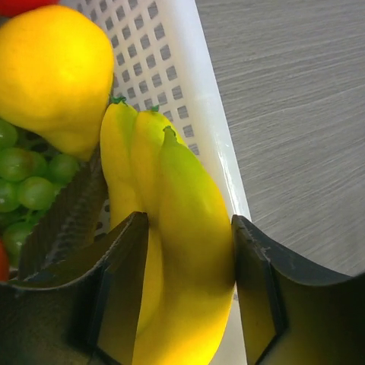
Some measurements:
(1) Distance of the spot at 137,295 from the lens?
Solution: 12 centimeters
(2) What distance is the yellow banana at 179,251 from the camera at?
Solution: 12 centimeters
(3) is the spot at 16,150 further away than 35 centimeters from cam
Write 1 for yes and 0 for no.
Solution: 0
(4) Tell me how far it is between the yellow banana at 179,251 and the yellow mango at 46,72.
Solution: 10 centimeters
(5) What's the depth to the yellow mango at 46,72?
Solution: 14 centimeters
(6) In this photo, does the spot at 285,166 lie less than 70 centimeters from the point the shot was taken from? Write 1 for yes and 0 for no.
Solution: 1
